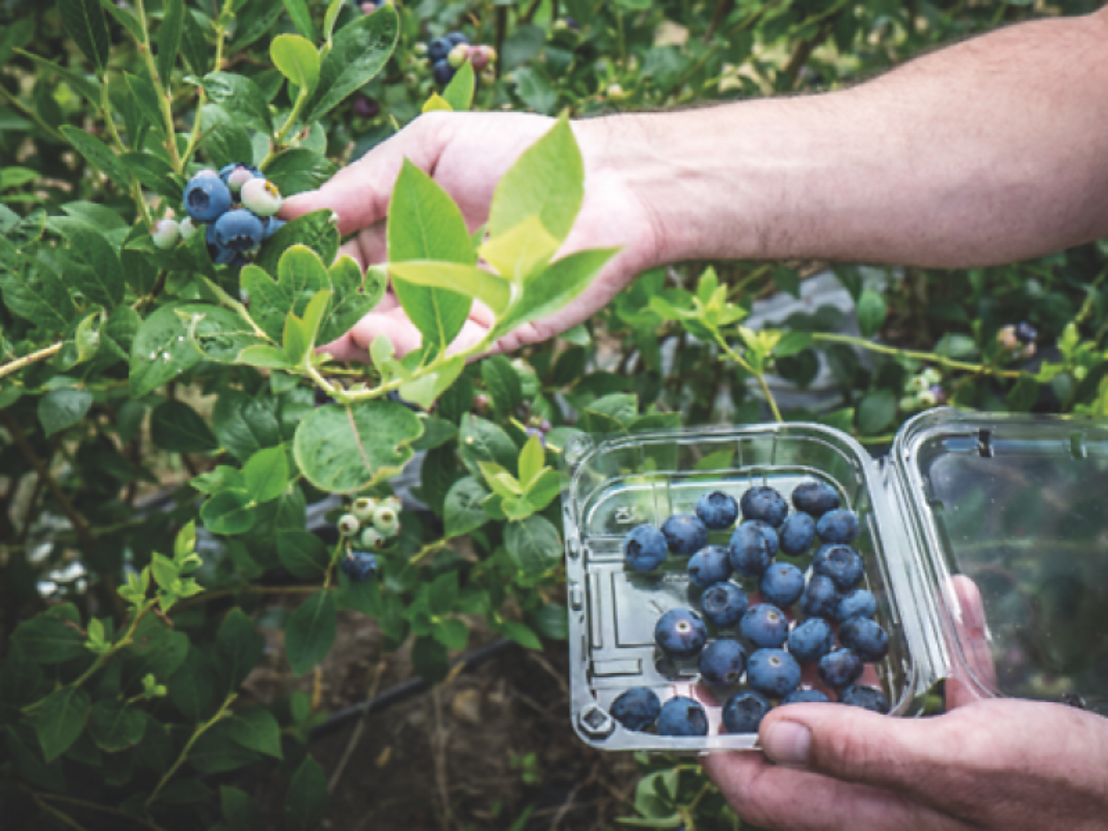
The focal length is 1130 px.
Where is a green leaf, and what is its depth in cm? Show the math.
Location: (428, 241)
Opposite edges: (407, 159), (442, 348)
Size in pixels = √((442 - 407)² + (348 - 159)²) = 192 px
Physical size ≈ 6.8 cm
Distance = focal length × physical size / size in pixels = 1130 × 6.8 / 192 = 40.0 cm
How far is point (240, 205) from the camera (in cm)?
51.6
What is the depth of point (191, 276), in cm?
53.2
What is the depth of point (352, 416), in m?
0.464
